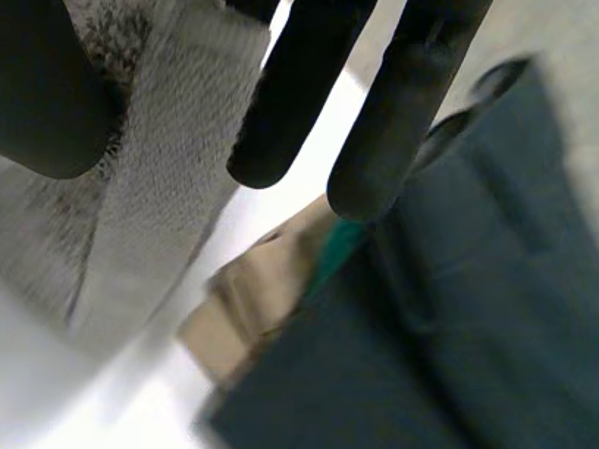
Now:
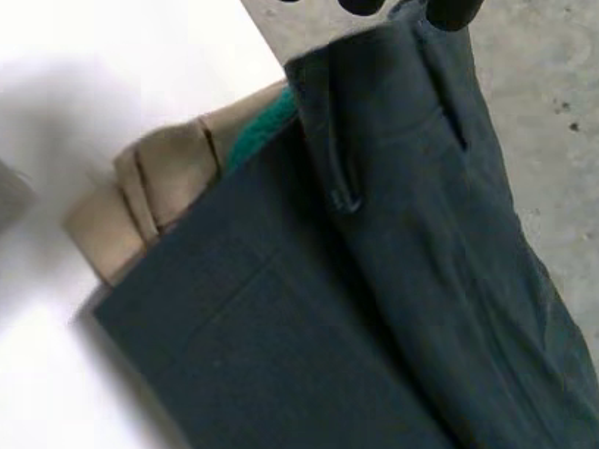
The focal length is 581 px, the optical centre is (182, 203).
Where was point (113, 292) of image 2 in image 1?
[226, 401]
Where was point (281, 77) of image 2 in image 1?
hidden
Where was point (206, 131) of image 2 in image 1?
[298, 241]
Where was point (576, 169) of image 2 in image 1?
out of view
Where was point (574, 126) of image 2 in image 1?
out of view
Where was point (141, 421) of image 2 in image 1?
out of view
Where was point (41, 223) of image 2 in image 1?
[160, 340]
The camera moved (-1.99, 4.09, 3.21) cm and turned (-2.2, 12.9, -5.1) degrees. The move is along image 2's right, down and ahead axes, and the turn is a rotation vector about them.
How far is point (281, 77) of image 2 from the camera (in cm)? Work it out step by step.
Same point in image 1: hidden, so can't triangulate
Depth by eye ≈ 58.9 cm
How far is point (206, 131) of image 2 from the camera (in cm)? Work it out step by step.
Same point in image 1: (298, 241)
Lens distortion: small
Corrected for the turn = (298, 241) rotated by (2.2, -12.9, 5.1) degrees = (163, 222)
Parallax in y = 222 − 131 = 91 px
Pixels from centre = 222 − 203 = 19 px
Depth = (focal length × move down − pixels from centre × move ahead) / parallax = (581 × 4.09 − 19 × 3.21) / 91 = (2376.29 − 60.99) / 91 = 2315.3 / 91 = 25.4 cm
